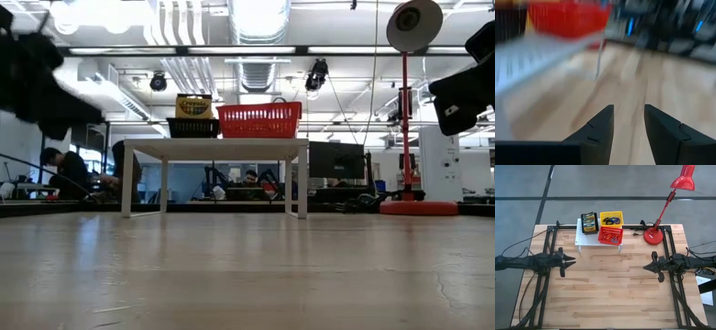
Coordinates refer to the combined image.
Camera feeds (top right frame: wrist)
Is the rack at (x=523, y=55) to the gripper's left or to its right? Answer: left
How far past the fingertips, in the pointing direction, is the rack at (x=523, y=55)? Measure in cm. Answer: about 9.9cm
